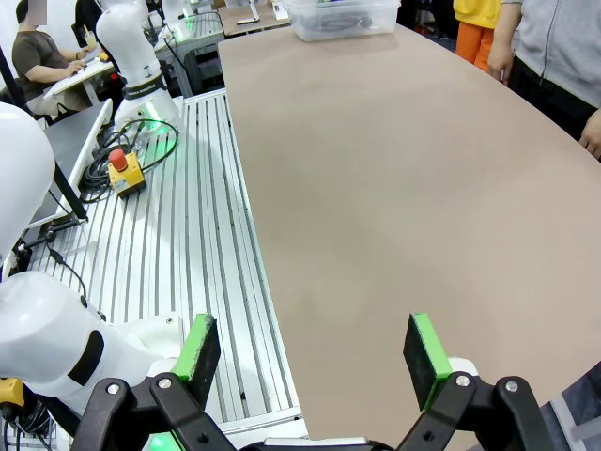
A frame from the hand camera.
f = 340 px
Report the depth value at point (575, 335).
Approximately 260 millimeters.
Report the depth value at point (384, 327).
Approximately 306 millimeters.
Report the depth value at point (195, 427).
Approximately 78 millimeters.
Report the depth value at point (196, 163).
Approximately 775 millimeters.
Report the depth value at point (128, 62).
Approximately 745 millimeters.
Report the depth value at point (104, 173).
Approximately 792 millimeters.
